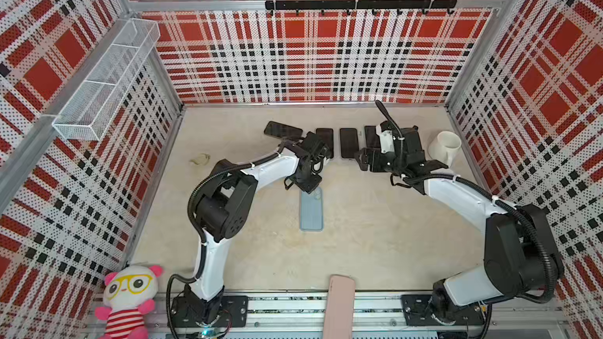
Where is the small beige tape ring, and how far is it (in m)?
(203, 158), 1.045 m
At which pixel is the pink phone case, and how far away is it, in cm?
(341, 296), 75.9 cm
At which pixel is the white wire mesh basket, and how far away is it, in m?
(99, 97), 0.728 m
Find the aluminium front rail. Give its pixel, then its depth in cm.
(277, 320), 74.0 cm
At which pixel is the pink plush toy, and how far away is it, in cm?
(131, 291), 71.7 cm
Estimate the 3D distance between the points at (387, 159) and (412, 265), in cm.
32.5
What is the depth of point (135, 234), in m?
0.93
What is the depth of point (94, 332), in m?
0.73
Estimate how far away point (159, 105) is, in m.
1.15
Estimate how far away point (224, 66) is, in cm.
113.5
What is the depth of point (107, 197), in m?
0.83
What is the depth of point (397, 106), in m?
1.26
